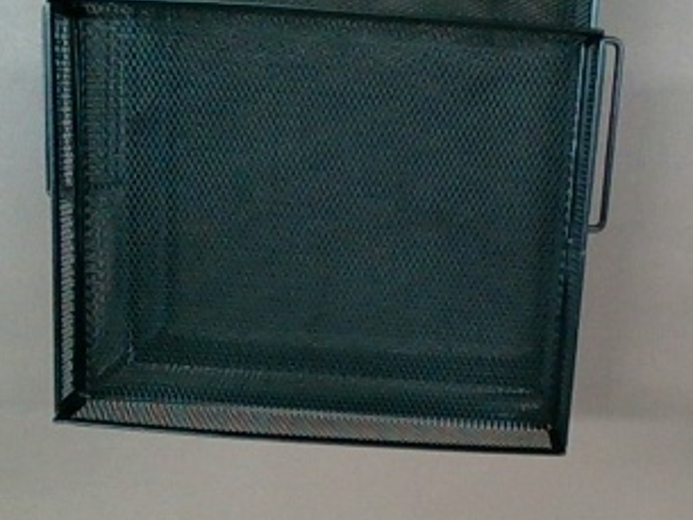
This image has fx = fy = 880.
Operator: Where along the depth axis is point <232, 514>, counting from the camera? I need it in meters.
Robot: 0.605
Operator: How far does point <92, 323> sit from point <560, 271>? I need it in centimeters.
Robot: 23.9
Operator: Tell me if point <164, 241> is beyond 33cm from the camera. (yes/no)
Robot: yes
